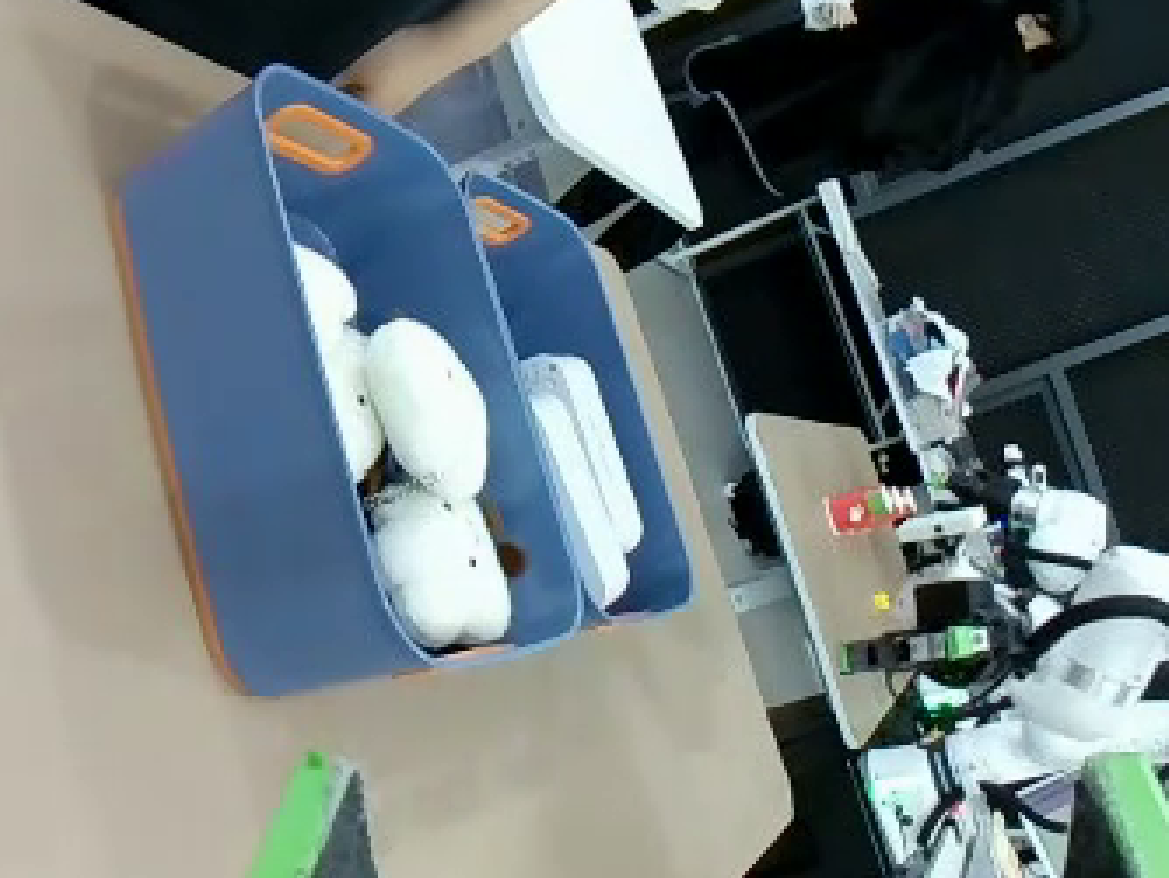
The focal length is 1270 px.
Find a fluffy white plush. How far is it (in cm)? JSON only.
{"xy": [428, 397], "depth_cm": 60.5}
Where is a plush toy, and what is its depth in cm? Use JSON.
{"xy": [435, 554], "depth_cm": 62.2}
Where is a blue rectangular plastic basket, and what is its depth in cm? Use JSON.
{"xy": [278, 547], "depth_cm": 49.3}
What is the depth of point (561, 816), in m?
0.754
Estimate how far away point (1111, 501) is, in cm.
493.8
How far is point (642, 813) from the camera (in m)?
0.865
